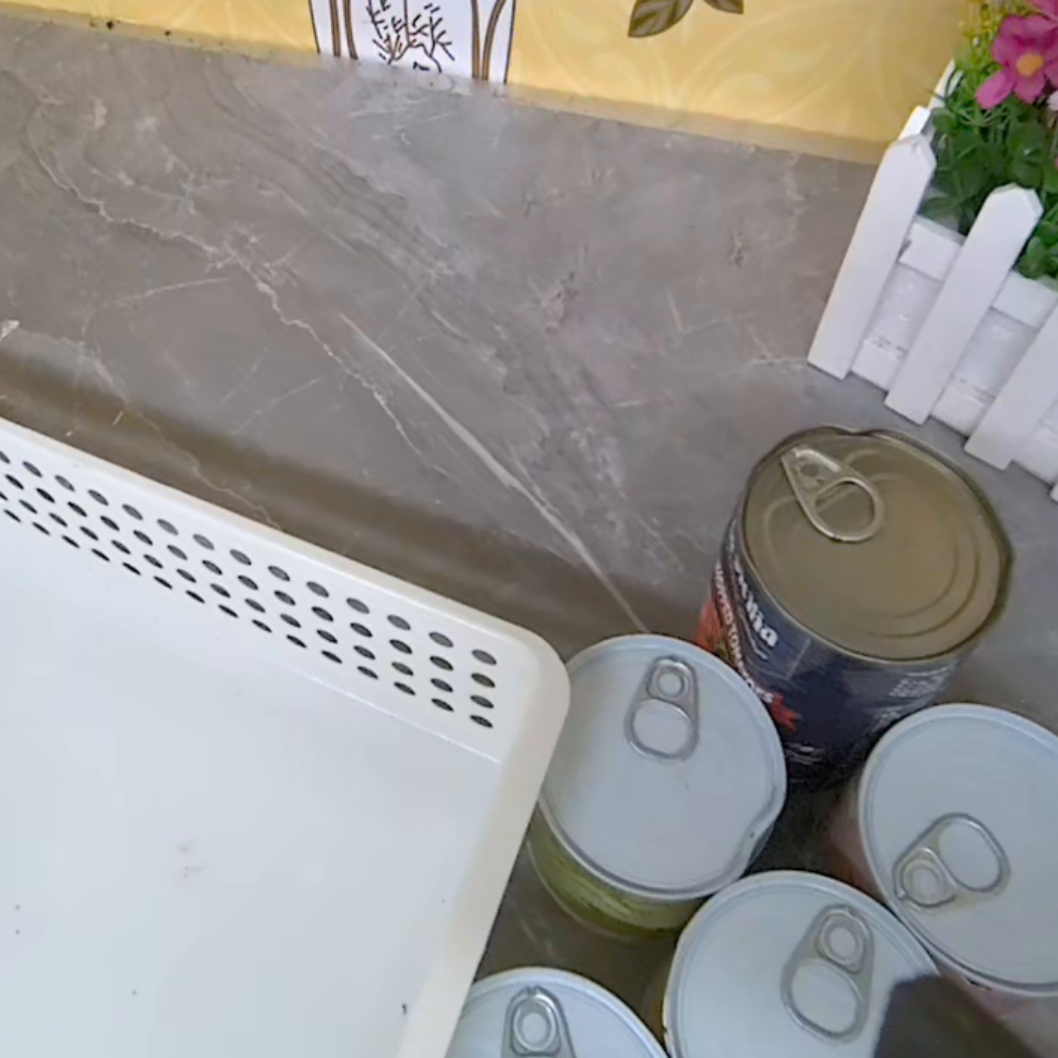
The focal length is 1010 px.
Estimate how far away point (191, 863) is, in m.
0.354
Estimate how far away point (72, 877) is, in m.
0.354
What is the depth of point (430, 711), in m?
0.360
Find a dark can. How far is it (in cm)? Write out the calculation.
Pixel: (866, 547)
Edges: (742, 673), (965, 475)
Size in pixels = √((965 − 742)² + (673 − 475)²) = 298 px
Actual size ≈ 8.3 cm
Distance = focal length × actual size ÷ size in pixels = 1010 × 8.3 ÷ 298 = 28.1 cm
